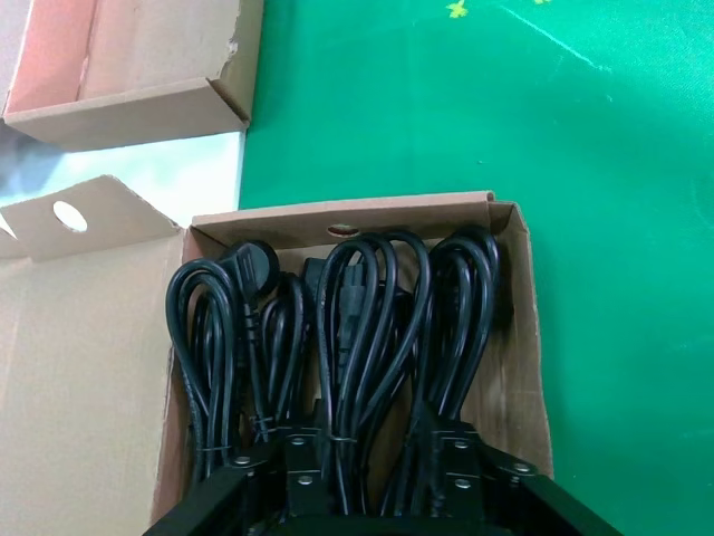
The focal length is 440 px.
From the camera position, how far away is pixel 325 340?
0.230m

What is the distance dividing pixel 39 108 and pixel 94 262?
0.115 metres

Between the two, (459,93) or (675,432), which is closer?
(675,432)

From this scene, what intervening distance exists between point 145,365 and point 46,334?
0.099 metres

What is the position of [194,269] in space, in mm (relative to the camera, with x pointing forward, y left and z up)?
(234, 85, -2)

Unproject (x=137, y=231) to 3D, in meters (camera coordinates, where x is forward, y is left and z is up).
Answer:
(0.269, 0.134, 0.021)

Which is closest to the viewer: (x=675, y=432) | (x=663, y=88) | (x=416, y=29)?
(x=675, y=432)

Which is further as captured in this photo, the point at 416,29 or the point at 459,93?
the point at 416,29

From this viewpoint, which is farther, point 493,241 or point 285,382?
point 285,382

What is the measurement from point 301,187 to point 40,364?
210 mm

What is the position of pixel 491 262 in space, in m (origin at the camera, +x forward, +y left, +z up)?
(0.207, -0.065, 0.001)

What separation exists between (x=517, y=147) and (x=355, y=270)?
0.122 m

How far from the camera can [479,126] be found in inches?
10.55

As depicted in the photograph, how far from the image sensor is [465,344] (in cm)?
20.3

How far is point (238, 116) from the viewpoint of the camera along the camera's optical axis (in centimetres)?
29.8

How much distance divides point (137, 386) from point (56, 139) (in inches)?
8.12

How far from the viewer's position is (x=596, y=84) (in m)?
0.252

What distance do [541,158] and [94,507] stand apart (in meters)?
0.322

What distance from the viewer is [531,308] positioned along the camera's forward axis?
19.7cm

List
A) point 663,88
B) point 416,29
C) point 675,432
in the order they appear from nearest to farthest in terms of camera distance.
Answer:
point 675,432, point 663,88, point 416,29

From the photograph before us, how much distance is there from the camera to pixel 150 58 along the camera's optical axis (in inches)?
13.57

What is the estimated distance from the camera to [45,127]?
30.9 cm

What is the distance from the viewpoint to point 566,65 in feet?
0.853
